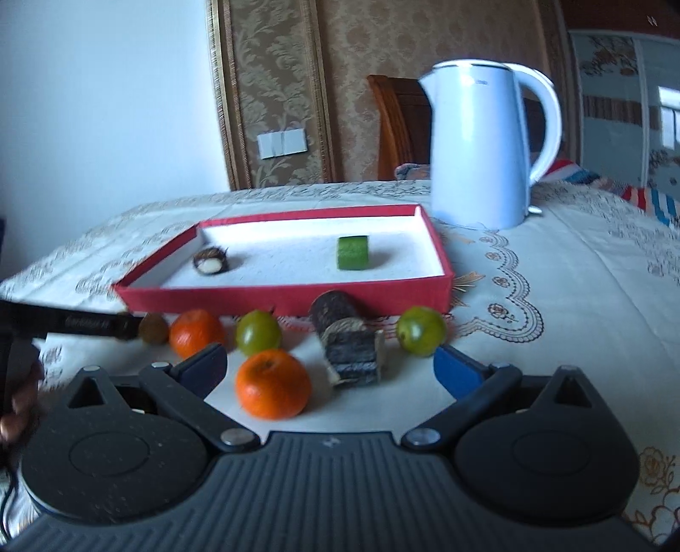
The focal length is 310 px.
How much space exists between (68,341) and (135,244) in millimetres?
306

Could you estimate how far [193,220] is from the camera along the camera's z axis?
59.7cm

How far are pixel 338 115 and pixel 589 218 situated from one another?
3.467ft

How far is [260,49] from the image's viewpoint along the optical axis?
91.8cm

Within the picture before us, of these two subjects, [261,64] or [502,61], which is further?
[502,61]

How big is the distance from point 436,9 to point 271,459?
75.98 inches

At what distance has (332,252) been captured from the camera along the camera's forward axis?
36.4 cm

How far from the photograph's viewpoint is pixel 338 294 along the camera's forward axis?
0.226 m

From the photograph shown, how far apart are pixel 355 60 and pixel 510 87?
1056mm

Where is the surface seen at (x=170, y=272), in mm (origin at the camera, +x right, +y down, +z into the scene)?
(-202, 5, 365)

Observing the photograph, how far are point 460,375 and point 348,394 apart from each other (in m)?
0.090

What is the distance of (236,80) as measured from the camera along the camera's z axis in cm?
92.6

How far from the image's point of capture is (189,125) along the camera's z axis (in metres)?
0.963

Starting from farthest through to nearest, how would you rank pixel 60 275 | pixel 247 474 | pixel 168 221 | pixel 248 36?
pixel 248 36, pixel 168 221, pixel 60 275, pixel 247 474

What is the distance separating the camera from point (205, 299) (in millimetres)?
258

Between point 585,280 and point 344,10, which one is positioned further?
point 344,10

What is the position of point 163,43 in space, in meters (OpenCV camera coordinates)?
(-0.601, -0.814, 0.807)

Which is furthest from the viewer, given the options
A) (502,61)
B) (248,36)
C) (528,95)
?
(528,95)

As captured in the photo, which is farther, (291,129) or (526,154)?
(291,129)

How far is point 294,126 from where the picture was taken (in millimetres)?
1089

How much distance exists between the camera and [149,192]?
1019mm

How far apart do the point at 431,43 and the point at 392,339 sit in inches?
65.74

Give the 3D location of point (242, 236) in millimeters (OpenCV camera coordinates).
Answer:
(-124, -45, 435)
